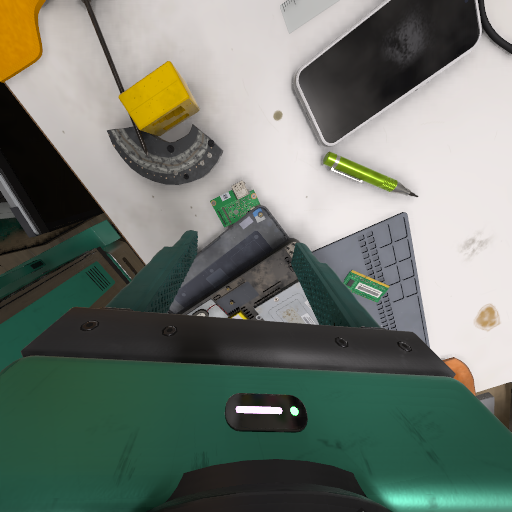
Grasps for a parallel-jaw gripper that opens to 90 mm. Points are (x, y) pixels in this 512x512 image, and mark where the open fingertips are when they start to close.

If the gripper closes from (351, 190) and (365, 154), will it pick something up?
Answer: Yes

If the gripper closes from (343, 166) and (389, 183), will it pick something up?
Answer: No

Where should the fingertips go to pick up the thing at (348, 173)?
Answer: [[361, 195], [380, 161]]

